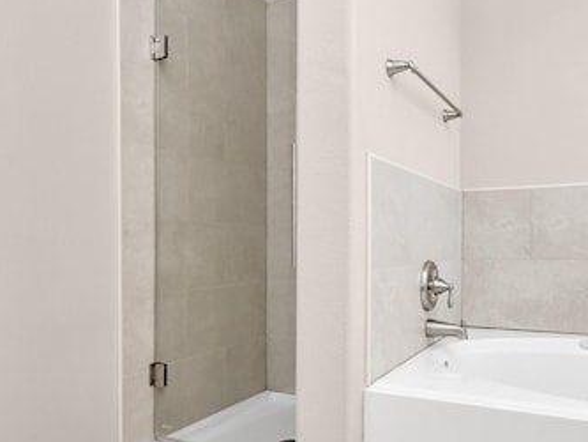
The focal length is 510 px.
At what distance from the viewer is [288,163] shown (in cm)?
223

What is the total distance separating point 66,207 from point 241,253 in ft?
2.52

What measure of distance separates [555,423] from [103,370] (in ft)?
4.75

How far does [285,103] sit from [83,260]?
1043 mm

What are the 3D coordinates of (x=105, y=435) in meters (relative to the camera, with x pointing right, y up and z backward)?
(-0.65, -0.75, -1.78)

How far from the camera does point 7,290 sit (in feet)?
4.98

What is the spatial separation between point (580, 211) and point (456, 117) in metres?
0.58

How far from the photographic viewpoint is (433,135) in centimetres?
177

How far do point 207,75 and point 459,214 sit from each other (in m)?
1.19

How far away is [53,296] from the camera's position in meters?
1.65

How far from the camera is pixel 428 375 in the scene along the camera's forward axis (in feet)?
4.30

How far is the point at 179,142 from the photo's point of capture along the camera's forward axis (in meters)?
2.08

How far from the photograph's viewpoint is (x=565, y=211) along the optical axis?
1867 mm

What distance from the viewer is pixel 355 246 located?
1.21 meters

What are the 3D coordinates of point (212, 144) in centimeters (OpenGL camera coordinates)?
(-33, 31, -219)

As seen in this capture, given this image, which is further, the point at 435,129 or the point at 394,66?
the point at 435,129

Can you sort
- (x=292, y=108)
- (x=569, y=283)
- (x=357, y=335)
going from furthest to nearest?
1. (x=292, y=108)
2. (x=569, y=283)
3. (x=357, y=335)

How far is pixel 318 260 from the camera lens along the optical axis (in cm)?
124

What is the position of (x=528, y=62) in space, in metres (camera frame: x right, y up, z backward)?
(0.92, 0.61, -1.97)

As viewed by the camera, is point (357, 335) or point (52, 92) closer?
point (357, 335)

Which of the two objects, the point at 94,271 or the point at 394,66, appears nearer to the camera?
the point at 394,66

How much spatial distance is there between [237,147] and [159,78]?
41 centimetres

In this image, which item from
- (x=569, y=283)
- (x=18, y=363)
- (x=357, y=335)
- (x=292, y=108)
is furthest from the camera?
(x=292, y=108)
